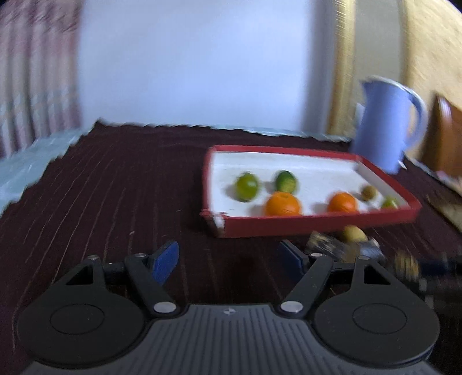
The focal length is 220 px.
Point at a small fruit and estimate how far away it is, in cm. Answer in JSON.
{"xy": [281, 203], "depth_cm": 22.6}
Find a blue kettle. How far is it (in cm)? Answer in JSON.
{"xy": [382, 140], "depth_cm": 43.1}
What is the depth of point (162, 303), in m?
0.063
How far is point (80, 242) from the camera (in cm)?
18.7
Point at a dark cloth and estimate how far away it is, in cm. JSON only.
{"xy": [124, 191], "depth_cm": 28.4}
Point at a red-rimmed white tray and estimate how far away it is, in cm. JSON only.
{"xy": [324, 173], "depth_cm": 37.9}
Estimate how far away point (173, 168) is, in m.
0.358
